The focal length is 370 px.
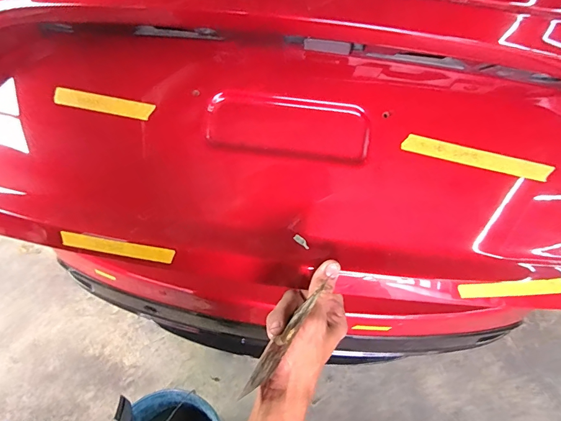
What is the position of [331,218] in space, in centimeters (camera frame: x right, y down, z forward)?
(5.7, 0.9, 41.1)

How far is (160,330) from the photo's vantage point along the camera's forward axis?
1.456 meters

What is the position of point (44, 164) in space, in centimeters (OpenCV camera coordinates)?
(-27.7, -5.4, 43.8)

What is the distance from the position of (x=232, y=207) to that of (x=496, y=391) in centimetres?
152.5

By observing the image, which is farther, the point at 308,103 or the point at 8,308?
the point at 8,308

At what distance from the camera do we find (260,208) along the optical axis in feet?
1.372

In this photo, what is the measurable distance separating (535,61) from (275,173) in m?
0.269

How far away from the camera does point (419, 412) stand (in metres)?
1.316

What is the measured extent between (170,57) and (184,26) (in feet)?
0.332

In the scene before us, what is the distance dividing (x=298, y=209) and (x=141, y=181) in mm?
184

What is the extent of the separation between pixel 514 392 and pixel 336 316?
1.488 meters

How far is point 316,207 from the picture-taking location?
414mm

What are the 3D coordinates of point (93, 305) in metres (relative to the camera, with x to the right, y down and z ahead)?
(-0.769, 0.390, 1.527)

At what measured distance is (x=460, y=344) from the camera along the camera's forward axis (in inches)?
41.32

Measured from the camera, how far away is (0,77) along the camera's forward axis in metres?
0.443

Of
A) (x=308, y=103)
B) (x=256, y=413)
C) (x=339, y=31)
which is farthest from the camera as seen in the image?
(x=308, y=103)

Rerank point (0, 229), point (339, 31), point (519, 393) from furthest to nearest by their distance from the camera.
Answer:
point (519, 393) → point (0, 229) → point (339, 31)

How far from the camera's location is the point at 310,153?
0.410m

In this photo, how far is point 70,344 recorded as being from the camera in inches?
55.98

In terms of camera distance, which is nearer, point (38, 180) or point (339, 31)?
point (339, 31)

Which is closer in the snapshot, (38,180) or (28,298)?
(38,180)

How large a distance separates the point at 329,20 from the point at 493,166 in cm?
23.8

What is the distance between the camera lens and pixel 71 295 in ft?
5.102
